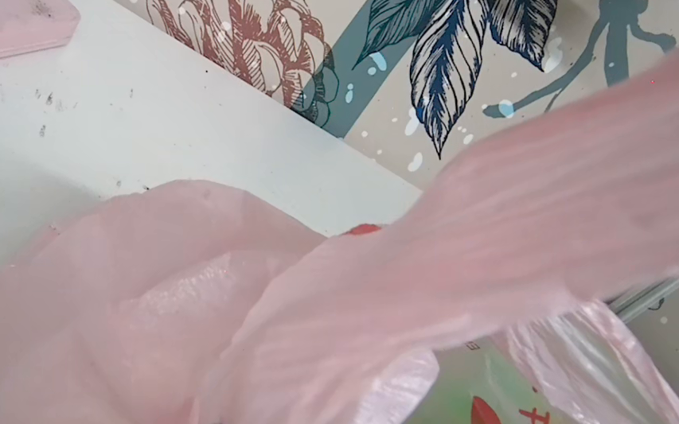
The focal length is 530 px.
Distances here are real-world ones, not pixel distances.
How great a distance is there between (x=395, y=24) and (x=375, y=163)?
0.18 metres

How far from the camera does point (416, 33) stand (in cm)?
66.9

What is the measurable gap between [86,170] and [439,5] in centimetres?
47.0

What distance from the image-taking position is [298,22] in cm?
62.2

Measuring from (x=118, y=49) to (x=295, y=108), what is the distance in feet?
0.87

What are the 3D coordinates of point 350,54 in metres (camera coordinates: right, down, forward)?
(0.011, -0.184, 0.664)

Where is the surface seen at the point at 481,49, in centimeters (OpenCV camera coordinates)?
(17.2, -19.4, 70.5)

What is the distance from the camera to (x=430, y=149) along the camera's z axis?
779 millimetres

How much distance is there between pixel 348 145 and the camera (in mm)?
718

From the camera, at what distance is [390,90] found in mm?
708

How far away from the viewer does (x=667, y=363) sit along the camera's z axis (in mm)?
955

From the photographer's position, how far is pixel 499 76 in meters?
0.73

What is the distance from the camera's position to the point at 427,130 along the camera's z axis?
75.8 cm

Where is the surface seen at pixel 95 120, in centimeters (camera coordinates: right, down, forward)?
(-19.2, -6.7, 39.1)

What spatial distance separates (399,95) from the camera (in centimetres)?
71.6

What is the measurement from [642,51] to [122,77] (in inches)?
25.69

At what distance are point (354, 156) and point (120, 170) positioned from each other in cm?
38.2

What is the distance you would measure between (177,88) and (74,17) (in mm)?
127
